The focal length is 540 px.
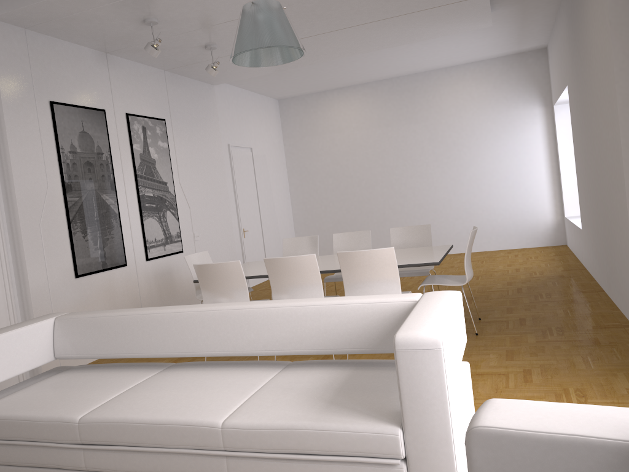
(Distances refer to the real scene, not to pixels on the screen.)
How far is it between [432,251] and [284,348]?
286 centimetres

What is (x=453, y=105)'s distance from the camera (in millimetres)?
10184

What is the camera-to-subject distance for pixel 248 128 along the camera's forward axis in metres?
9.90

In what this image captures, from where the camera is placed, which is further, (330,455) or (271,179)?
(271,179)

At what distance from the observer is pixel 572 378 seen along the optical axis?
141 inches

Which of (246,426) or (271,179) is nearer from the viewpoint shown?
(246,426)

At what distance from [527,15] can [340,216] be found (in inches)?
202

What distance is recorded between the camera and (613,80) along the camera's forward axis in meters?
4.28

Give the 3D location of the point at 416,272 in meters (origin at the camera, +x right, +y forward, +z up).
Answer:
(1.08, 5.78, -0.51)

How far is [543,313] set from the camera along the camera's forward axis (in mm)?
5274

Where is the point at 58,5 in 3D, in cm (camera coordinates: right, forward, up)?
(-223, 475, 191)

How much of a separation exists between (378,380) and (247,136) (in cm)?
783

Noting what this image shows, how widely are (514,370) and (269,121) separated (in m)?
7.95

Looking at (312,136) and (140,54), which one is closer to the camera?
(140,54)

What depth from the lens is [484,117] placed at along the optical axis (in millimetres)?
10020

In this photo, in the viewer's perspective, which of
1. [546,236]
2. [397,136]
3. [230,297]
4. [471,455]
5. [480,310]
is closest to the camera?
[471,455]

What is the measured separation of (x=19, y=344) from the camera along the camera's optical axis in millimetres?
3107

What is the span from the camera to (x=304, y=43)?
686 cm

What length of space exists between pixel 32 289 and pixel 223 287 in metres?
1.77

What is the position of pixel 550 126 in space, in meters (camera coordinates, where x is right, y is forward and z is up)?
(4.18, 9.67, 1.73)

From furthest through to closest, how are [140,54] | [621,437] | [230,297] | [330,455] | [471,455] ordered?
[140,54]
[230,297]
[330,455]
[471,455]
[621,437]

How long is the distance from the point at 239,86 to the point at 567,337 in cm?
703

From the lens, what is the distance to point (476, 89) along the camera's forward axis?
10022 mm
